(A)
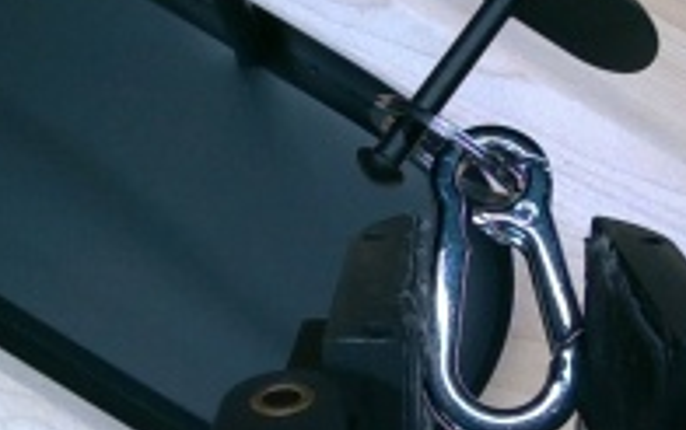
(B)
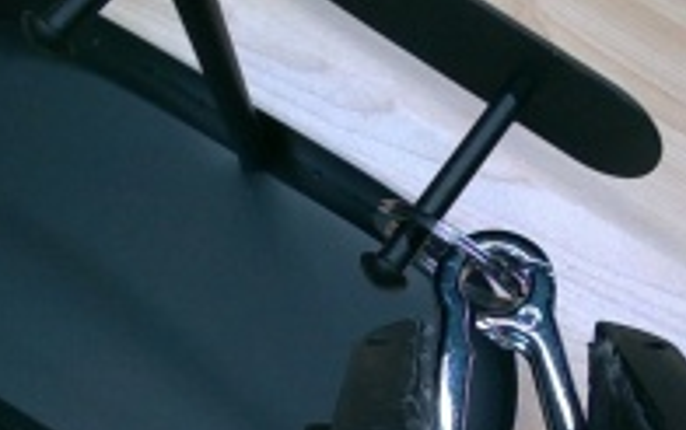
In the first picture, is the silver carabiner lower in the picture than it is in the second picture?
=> no
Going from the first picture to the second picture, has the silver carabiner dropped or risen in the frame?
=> dropped
